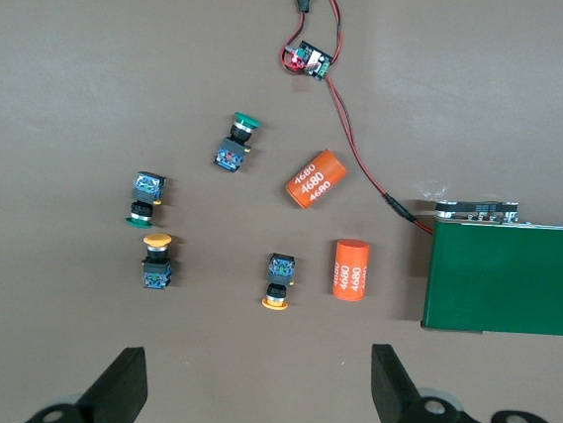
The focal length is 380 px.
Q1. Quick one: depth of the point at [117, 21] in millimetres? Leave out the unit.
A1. 529

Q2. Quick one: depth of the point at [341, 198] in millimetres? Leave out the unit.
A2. 567

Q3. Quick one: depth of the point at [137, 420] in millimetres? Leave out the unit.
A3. 644

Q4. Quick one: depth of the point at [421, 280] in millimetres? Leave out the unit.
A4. 585

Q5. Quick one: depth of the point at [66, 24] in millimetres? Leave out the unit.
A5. 532

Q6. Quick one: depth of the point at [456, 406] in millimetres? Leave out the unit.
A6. 620

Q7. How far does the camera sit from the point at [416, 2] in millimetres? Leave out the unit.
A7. 511

